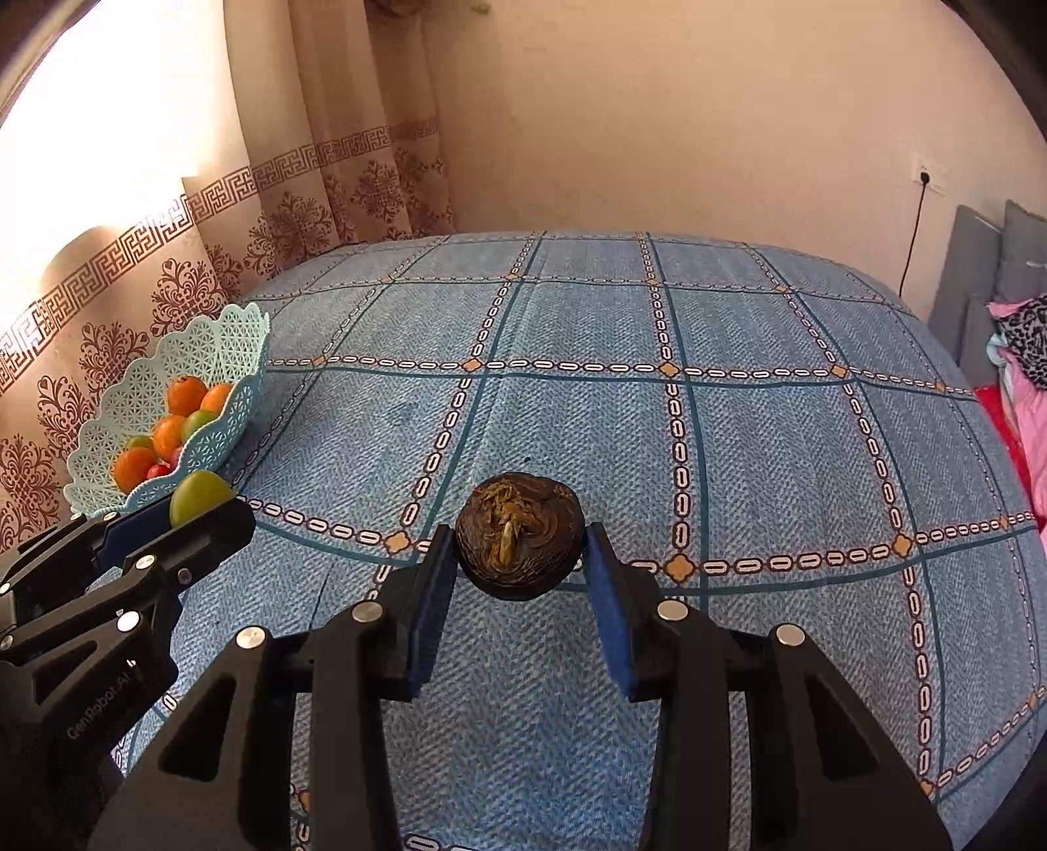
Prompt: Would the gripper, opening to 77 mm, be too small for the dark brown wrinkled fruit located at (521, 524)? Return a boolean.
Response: false

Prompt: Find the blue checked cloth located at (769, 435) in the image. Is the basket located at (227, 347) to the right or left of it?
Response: left

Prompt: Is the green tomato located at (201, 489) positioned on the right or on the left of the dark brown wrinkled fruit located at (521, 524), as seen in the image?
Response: left

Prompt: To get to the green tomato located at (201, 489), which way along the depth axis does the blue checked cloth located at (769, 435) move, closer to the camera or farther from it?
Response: closer

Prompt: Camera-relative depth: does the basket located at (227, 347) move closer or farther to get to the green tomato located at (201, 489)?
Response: closer

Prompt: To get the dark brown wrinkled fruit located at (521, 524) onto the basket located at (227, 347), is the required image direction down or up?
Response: up

